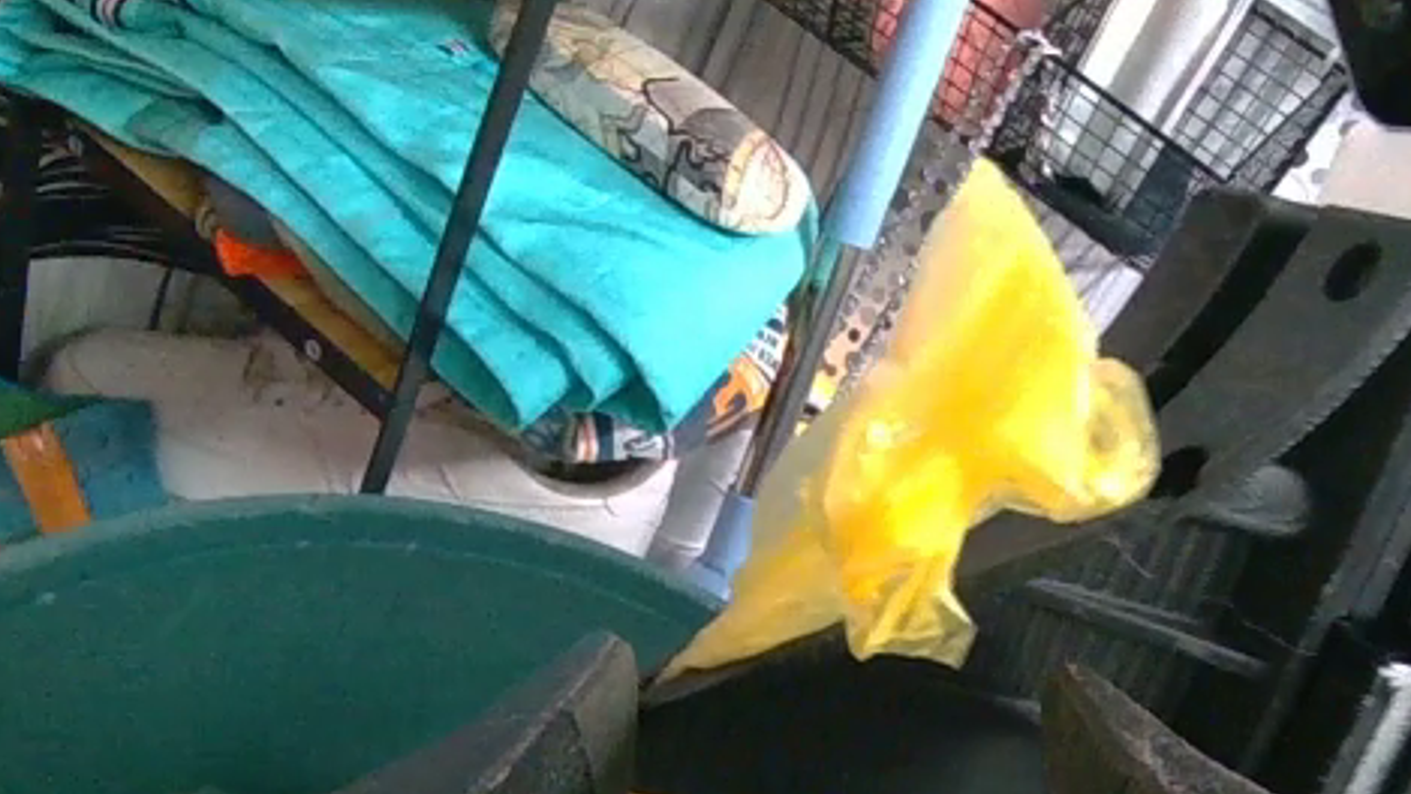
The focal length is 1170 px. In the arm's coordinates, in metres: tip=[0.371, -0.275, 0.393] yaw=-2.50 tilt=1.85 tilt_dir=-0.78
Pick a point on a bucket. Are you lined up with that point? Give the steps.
Bucket: at (251, 651)
Spot straight below the gripper: (835, 672)
Offset right in the picture ≈ -0.087 m
Offset up in the picture ≈ 0.092 m
Picture right, in the arm's axes = (cos(yaw), sin(yaw)) = (cos(-2.50), sin(-2.50)) = (-0.801, -0.598)
Picture up, in the arm's axes = (-sin(yaw), cos(yaw)) = (0.598, -0.801)
Move = offset right × picture right + offset up × picture up = -0.087 × (-0.801, -0.598) + 0.092 × (0.598, -0.801) = (0.125, -0.022) m
Goal = tip + move = (0.371, -0.275) + (0.125, -0.022) = (0.496, -0.297) m
Distance to move = √(0.125² + (-0.022)²) = 0.127 m
Lined up (within 0.02 m)? 0.127 ≥ 0.02, so no
